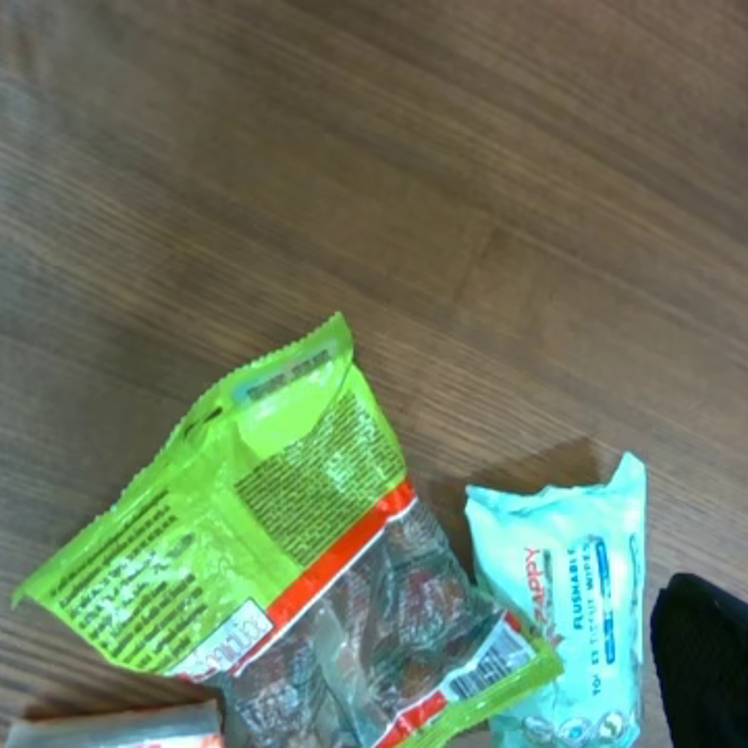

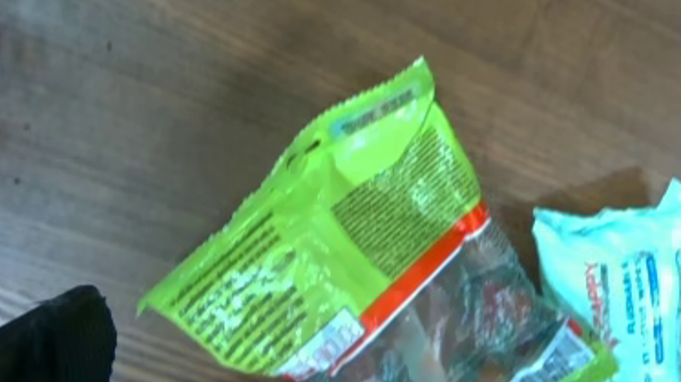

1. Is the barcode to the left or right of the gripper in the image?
right
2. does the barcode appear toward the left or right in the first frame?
right
